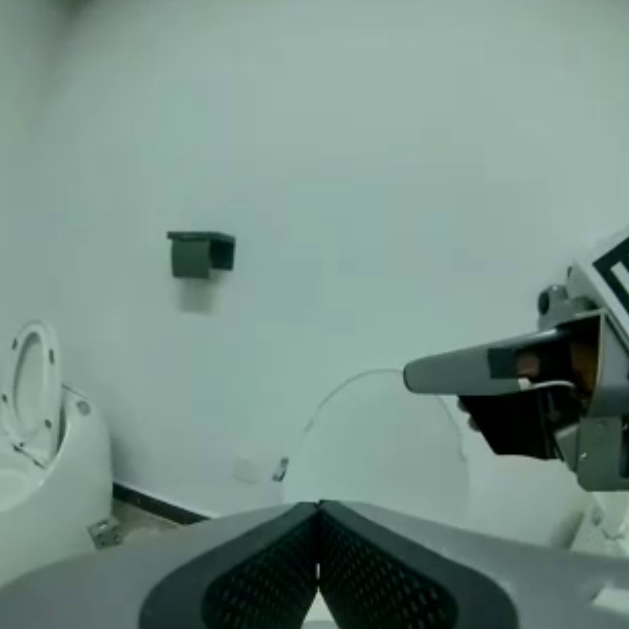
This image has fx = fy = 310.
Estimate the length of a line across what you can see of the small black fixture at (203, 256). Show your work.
True size ≈ 19.1 cm
Edges: (171, 256), (234, 256)
Size in the image = 234 - 171 = 63 px
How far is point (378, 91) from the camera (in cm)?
76.0
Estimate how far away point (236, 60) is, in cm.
82.3
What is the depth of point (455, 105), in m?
0.72
